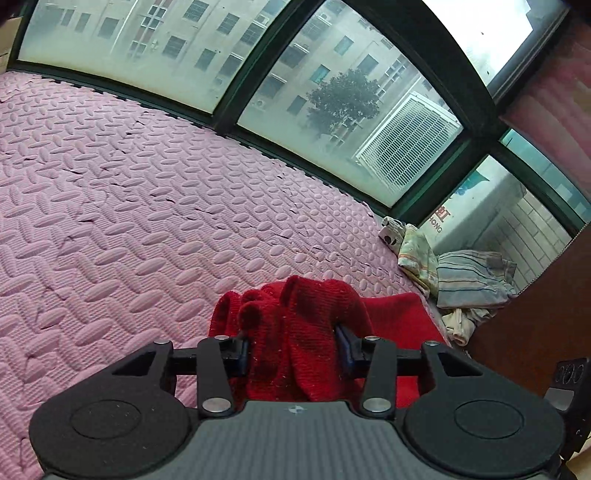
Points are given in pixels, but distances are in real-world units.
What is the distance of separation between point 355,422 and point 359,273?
398 millimetres

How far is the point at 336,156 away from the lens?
2.248ft

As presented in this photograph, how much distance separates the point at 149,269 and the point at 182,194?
133 millimetres

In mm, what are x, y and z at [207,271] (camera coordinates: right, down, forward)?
(-87, 11, 257)

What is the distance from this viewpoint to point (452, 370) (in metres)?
0.079

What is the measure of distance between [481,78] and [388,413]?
82.8cm

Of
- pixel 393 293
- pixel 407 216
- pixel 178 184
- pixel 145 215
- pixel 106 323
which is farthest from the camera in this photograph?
pixel 407 216

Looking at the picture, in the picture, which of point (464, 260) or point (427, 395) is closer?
point (427, 395)

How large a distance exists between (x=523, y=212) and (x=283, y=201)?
1200mm

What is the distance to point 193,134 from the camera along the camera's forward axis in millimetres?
437

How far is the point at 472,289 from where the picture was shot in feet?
1.735

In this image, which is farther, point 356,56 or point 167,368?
point 356,56

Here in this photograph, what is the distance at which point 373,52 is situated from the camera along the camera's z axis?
18.79 inches

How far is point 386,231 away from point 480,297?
270mm

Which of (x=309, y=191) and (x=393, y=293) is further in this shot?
(x=309, y=191)

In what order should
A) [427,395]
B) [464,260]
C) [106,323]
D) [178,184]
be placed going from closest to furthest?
[427,395], [106,323], [178,184], [464,260]

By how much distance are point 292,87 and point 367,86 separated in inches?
7.24

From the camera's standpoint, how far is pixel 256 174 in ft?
1.535

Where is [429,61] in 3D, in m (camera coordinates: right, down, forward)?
(0.309, -0.465, 0.463)

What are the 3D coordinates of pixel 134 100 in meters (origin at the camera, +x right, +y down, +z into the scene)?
(-0.325, -0.319, 0.408)

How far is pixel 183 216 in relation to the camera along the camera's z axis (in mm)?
289

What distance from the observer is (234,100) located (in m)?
0.479

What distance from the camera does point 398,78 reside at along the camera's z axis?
0.535 metres
